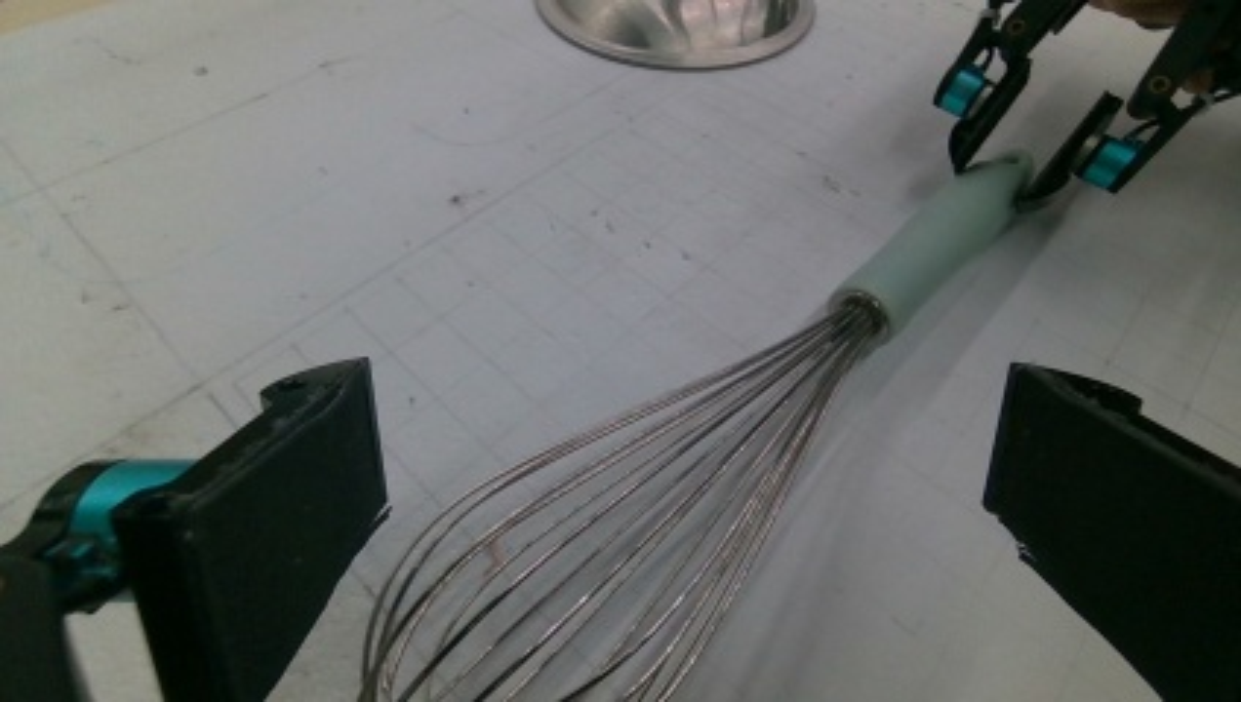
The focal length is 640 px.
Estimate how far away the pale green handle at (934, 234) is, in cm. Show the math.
Actual size ~ 2.3 cm
Edge pixels: (914, 214), (963, 264)
Apparent size = sqrt((963 - 914)**2 + (264 - 214)**2) = 70 px
Depth = focal length * actual size / apparent size = 640 * 2.3 / 70 = 21.0 cm
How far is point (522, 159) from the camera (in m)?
0.257
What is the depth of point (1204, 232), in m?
0.244
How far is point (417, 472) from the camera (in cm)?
17.5
